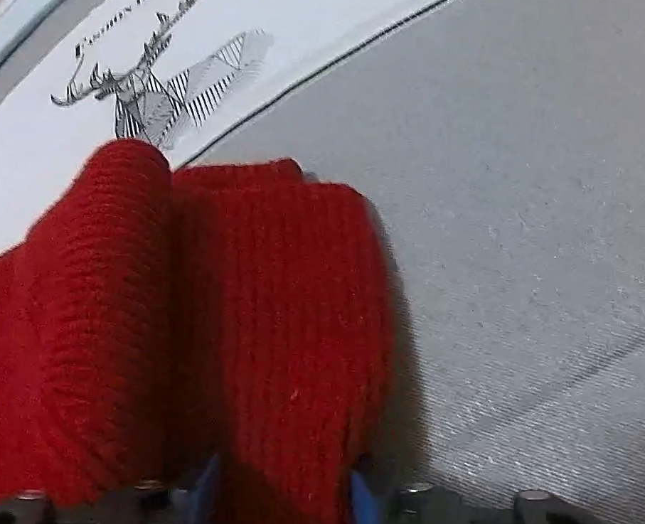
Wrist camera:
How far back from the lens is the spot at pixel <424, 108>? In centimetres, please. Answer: 24.1cm
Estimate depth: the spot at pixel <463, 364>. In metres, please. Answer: 0.186m
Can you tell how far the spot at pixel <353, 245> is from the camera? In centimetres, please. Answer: 18.0cm
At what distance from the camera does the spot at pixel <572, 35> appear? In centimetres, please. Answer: 22.1cm
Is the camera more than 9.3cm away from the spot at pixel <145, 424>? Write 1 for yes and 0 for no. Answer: 1
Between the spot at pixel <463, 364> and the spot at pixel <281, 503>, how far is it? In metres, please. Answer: 0.088m
